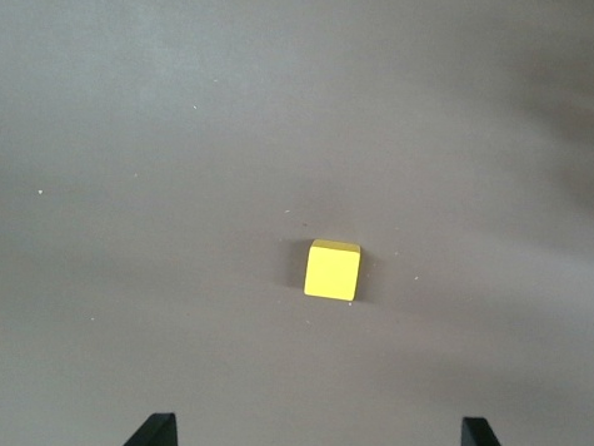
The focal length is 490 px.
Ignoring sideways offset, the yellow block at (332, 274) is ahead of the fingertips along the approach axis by 32.6 cm.
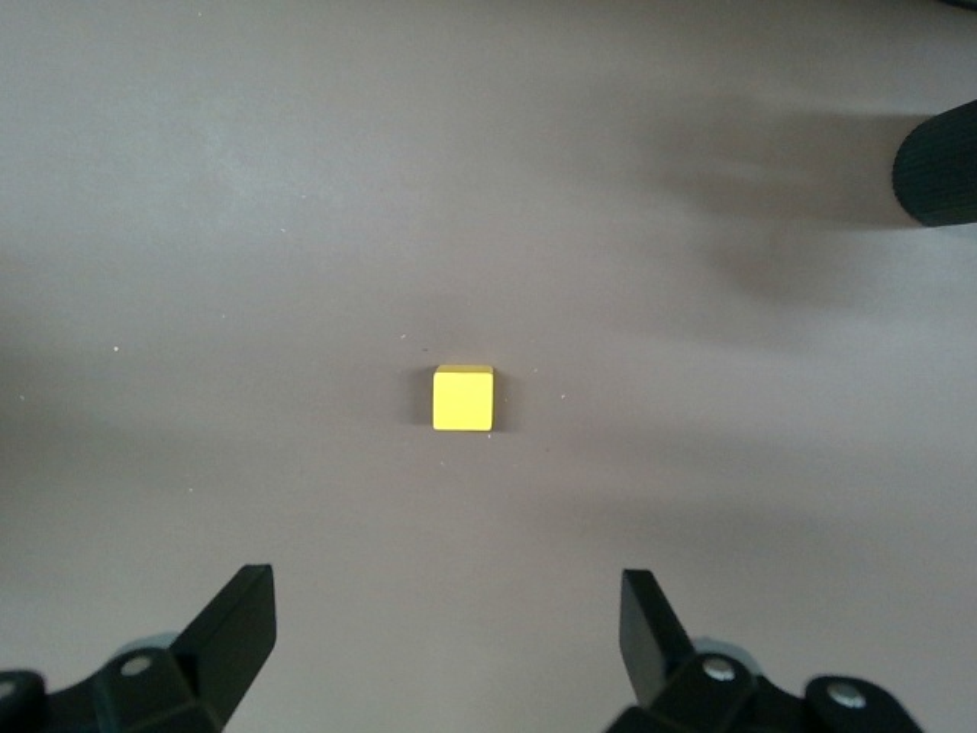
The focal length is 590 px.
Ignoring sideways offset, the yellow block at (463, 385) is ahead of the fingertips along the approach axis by 34.4 cm.
